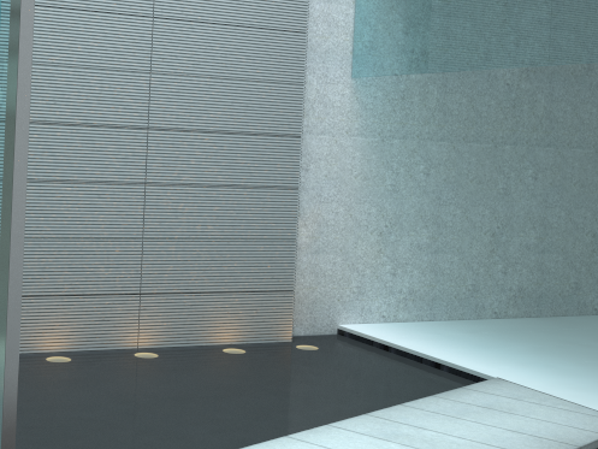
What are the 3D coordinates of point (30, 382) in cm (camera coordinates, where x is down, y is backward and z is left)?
(75, -506, 128)

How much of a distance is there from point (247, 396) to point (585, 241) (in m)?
3.68

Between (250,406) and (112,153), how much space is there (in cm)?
174

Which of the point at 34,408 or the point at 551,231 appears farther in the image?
the point at 551,231

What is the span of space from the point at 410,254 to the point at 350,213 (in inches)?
21.6

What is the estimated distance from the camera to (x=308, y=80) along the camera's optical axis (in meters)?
6.60

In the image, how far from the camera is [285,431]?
4485 mm

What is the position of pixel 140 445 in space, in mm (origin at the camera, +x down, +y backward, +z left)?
(853, -4138, 615)

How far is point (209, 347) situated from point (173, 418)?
1.61m

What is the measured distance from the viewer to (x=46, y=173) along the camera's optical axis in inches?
222

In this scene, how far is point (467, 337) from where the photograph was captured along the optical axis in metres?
6.67

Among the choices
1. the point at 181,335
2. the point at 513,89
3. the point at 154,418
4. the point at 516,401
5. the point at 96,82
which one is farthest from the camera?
the point at 513,89

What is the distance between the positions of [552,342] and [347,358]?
4.60ft

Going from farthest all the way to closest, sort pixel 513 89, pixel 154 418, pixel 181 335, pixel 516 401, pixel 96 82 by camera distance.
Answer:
pixel 513 89, pixel 181 335, pixel 96 82, pixel 516 401, pixel 154 418

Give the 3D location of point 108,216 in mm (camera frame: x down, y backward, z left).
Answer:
(-46, -5840, 1050)

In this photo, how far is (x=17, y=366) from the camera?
210cm

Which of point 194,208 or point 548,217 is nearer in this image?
point 194,208

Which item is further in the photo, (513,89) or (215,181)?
(513,89)

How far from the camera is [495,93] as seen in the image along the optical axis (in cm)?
733

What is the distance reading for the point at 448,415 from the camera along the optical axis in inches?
184

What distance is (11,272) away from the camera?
2072mm

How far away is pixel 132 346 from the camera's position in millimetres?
5991

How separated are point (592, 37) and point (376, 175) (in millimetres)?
2196
